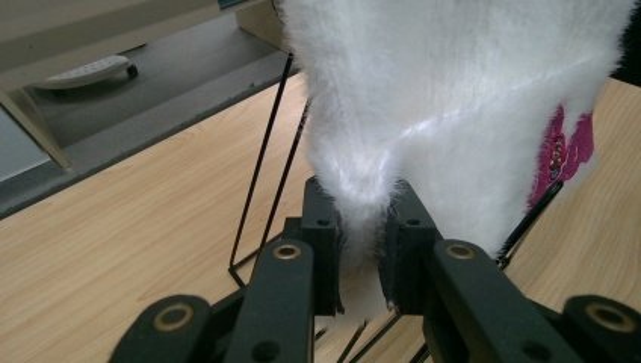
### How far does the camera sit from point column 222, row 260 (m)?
0.302m

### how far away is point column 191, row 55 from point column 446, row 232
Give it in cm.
193.9cm

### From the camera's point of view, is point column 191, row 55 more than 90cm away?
yes

